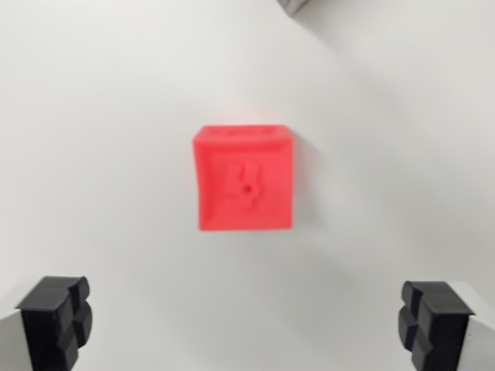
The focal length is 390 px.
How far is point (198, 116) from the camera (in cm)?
25.4
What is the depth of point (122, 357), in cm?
30.7
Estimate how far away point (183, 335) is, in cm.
30.1
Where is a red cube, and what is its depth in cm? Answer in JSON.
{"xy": [243, 161], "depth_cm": 21.4}
